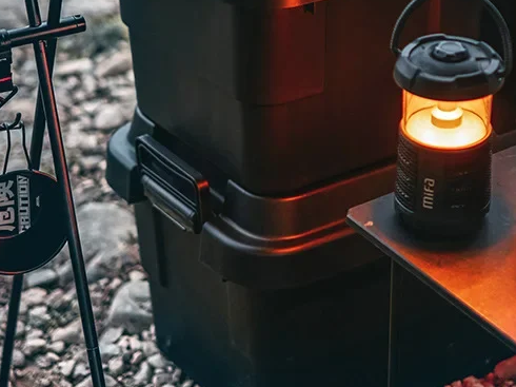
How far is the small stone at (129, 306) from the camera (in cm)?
299.8
